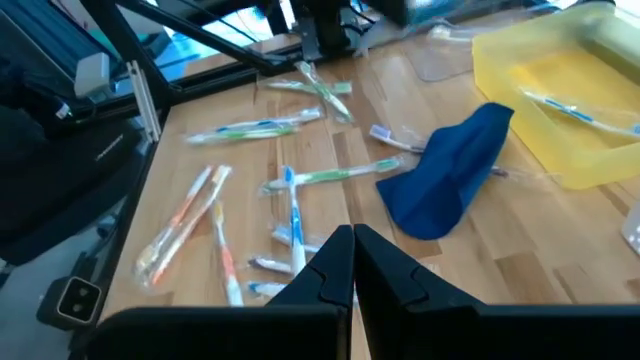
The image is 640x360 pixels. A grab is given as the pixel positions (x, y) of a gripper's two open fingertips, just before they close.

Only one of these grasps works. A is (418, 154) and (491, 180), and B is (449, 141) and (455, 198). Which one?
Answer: A

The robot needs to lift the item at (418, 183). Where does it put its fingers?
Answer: [[418, 155], [489, 182]]

